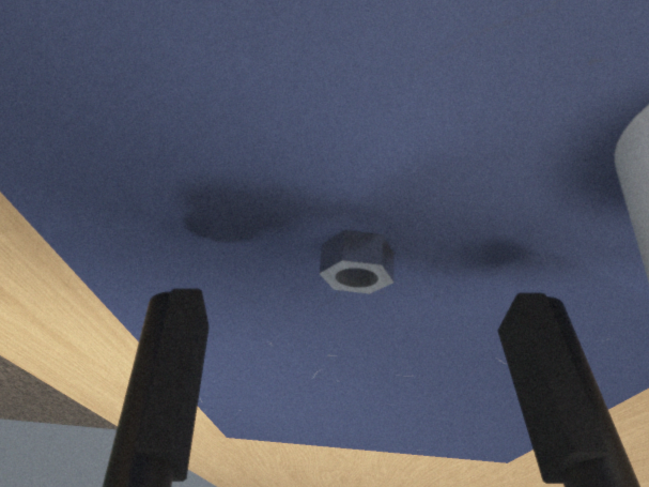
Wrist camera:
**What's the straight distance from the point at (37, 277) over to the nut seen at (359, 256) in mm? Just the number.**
135

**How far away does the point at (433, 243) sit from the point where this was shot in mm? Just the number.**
153

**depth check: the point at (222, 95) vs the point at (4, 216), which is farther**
point at (4, 216)

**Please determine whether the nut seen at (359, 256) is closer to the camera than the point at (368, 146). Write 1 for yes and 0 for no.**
0

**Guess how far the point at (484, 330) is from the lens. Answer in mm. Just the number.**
207

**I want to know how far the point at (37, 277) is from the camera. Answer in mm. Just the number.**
201

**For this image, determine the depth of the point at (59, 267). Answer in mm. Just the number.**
191

